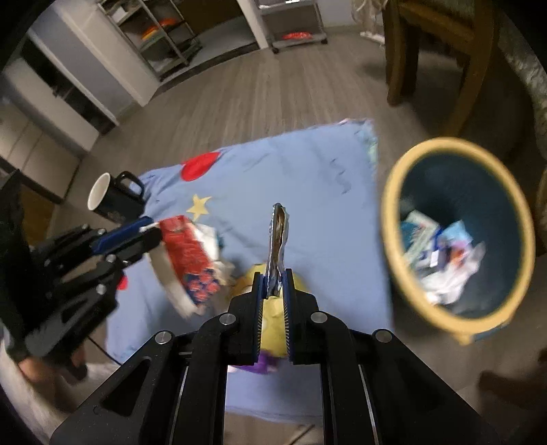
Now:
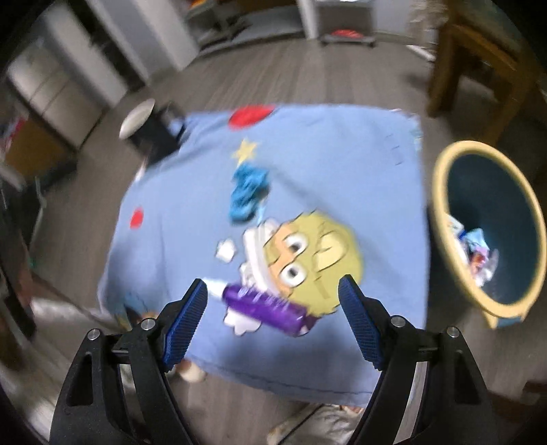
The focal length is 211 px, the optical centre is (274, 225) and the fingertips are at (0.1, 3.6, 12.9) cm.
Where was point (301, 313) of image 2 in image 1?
[266, 355]
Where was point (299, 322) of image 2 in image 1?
[264, 362]
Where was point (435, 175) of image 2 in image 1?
[385, 194]
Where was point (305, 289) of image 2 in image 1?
[267, 334]
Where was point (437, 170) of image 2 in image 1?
[388, 189]
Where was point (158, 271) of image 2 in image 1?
[149, 327]
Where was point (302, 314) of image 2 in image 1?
[265, 356]
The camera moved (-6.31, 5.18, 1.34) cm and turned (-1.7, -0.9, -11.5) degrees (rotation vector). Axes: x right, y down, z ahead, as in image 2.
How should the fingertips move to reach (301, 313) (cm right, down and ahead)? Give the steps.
Same point in image 1: (266, 355)
Lens distortion: too large to triangulate
Estimated depth ≈ 18.9 cm
Right of the camera ≈ 2.6 cm
Down from the camera ≈ 8.4 cm
From the fingertips = (right, down, depth) - fingertips = (2.6, 8.4, 18.9) - (0.1, 3.6, 12.9) = (2.5, 4.8, 6.0) cm
If I closed now, would that point be between the fingertips? no
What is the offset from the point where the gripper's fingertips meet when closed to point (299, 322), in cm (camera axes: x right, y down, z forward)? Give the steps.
Same point in image 1: (264, 362)
Lens distortion: too large to triangulate
Estimated depth ≈ 18.3 cm
Right of the camera ≈ 2.4 cm
Down from the camera ≈ 9.1 cm
From the fingertips = (right, down, depth) - fingertips = (2.4, 9.1, 18.3) - (0.1, 3.6, 12.9) = (2.3, 5.5, 5.4) cm
If I closed now, would that point be between the fingertips? no
